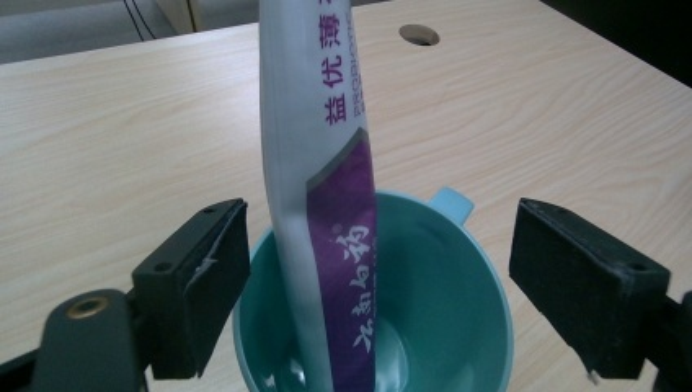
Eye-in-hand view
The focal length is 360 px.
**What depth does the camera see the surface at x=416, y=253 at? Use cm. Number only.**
15.3

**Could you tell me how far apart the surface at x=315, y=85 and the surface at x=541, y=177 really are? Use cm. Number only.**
26.4

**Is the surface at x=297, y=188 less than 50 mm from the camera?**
no

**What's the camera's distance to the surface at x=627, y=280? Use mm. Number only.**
63

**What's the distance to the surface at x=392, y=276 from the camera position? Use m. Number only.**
0.172

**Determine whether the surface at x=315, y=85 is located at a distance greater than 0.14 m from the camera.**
no

